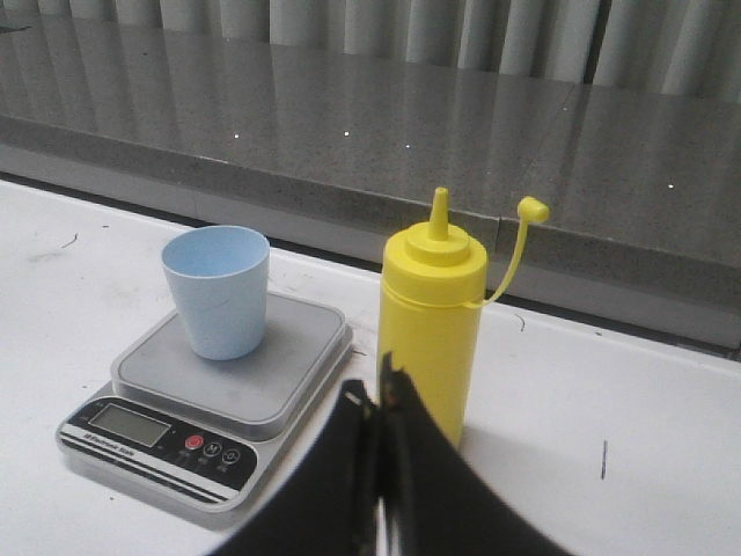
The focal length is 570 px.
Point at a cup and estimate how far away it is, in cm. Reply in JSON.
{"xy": [214, 265], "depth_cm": 43.5}
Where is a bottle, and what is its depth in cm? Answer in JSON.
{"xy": [433, 277], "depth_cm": 30.4}
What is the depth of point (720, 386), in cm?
48.4
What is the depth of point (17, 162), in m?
0.776
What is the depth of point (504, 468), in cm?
40.1
